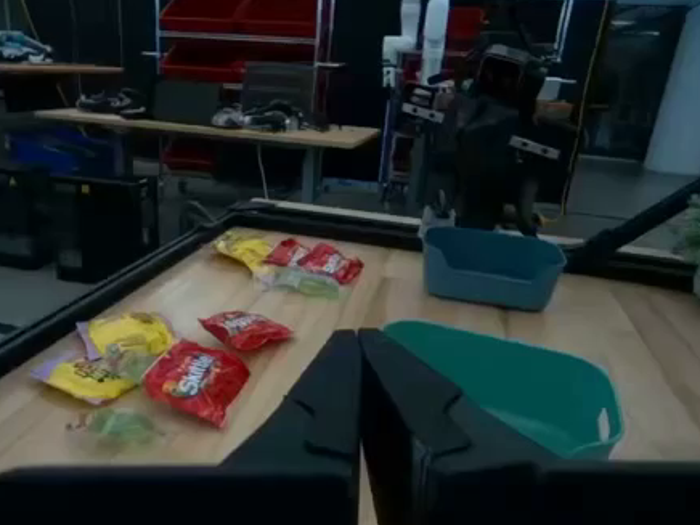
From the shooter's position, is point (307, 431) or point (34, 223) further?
point (34, 223)

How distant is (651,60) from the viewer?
4.444 meters

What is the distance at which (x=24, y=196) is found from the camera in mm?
2431

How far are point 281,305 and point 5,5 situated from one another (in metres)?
5.101

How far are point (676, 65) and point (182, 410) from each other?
16.986ft

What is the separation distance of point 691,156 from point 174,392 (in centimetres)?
519.3

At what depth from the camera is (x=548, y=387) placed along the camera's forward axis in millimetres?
382

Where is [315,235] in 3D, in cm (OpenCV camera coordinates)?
(-5.3, -4.1, 78.0)

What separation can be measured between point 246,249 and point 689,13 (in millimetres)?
5015

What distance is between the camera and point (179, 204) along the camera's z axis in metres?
3.636

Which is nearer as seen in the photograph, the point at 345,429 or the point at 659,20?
the point at 345,429

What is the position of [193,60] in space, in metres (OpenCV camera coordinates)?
(-1.087, -1.402, 3.519)

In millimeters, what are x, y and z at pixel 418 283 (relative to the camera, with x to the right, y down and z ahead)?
(82, 26, 645)

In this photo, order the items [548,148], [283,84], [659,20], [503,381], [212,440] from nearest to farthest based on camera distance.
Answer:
1. [212,440]
2. [503,381]
3. [548,148]
4. [283,84]
5. [659,20]

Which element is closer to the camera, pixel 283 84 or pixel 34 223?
pixel 34 223

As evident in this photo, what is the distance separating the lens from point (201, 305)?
1.740 feet

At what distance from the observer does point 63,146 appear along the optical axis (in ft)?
9.779

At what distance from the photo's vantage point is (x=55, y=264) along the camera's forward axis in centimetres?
260.5

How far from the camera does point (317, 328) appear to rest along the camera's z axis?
50.9cm

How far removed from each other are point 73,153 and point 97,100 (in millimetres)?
386

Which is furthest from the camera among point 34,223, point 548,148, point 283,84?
point 283,84

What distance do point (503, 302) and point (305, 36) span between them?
10.417 feet

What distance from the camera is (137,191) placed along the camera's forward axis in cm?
234.6
